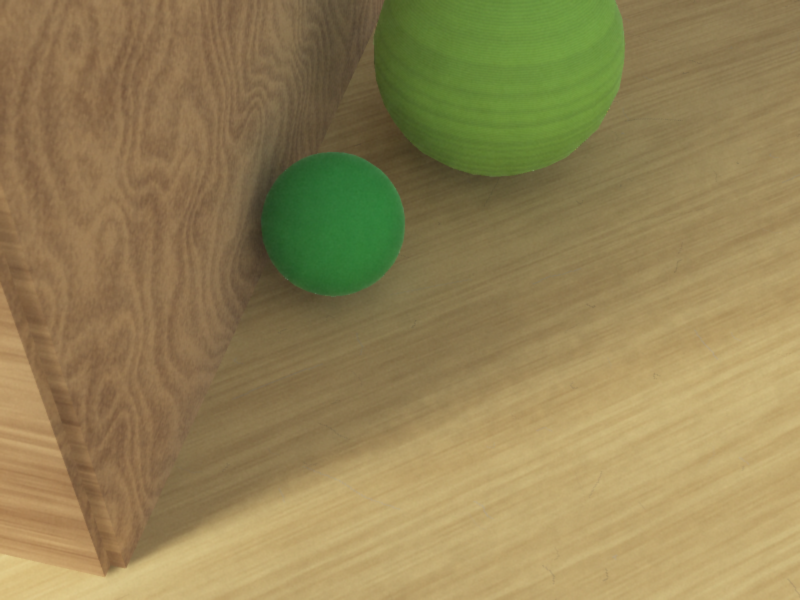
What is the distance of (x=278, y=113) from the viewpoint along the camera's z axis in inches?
13.49

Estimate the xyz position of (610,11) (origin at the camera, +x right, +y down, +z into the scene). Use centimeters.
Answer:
(6.5, -8.9, 35.0)

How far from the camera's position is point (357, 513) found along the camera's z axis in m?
0.295

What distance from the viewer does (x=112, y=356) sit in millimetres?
252

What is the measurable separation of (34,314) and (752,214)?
9.70 inches

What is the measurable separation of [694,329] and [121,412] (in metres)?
0.172

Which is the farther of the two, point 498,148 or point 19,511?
point 498,148

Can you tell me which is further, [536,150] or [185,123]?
[536,150]

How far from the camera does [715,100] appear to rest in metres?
0.418

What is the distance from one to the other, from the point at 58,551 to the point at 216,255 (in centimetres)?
8.7

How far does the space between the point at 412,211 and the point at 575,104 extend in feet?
0.213

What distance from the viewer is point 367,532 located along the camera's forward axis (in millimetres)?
291

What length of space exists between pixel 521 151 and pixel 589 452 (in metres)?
0.099

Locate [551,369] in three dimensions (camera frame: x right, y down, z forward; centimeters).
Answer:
(4.4, 2.0, 32.9)

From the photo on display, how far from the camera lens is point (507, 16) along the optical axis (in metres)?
0.333

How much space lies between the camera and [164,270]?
27.3cm

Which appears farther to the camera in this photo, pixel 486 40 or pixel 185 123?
pixel 486 40

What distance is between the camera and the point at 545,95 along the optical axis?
339 mm

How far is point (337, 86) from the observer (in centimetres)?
40.8

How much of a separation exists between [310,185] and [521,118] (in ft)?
0.226

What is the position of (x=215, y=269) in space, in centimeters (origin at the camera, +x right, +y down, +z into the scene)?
(-5.0, -0.8, 31.1)
